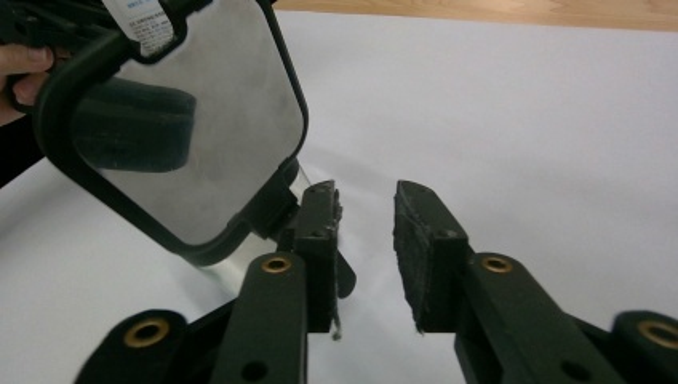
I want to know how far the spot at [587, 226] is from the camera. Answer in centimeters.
17.9 cm
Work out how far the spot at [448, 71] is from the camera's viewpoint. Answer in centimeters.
30.1 cm
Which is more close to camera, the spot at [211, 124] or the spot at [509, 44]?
the spot at [211, 124]
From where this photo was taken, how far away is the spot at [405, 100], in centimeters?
29.4 cm
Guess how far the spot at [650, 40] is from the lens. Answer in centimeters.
24.8 cm
